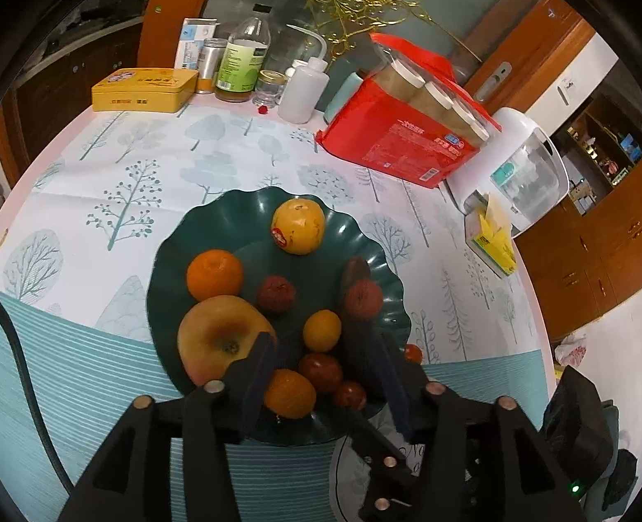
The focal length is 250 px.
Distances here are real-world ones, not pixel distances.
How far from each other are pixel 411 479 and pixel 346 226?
0.249 meters

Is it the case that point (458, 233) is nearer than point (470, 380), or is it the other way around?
point (470, 380)

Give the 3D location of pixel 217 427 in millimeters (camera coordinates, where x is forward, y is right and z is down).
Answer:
(59, -31, 49)

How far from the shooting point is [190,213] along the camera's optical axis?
0.203 m

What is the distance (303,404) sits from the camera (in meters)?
0.151

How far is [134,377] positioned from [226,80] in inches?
17.78

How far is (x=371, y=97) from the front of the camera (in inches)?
11.63

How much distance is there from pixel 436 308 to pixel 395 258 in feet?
0.293

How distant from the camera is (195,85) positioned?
0.347 m

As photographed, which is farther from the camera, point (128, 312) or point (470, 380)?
point (470, 380)

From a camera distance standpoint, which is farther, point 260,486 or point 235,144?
point 235,144

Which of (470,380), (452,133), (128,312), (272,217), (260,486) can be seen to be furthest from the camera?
(452,133)

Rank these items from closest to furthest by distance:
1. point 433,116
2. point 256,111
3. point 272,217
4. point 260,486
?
point 260,486
point 272,217
point 433,116
point 256,111

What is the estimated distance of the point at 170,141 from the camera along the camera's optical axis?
0.900ft

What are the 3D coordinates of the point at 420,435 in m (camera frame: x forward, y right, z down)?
(0.064, 0.033, 0.057)

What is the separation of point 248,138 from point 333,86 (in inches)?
10.19

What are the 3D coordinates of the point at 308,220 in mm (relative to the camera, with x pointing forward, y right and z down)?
(222, -11, -36)

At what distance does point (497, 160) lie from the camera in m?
0.401

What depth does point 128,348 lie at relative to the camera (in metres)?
0.149

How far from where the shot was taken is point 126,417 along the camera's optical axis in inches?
2.05

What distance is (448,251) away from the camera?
40.5 centimetres

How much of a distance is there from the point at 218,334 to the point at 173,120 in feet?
1.153

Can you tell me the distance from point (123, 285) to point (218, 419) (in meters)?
0.178
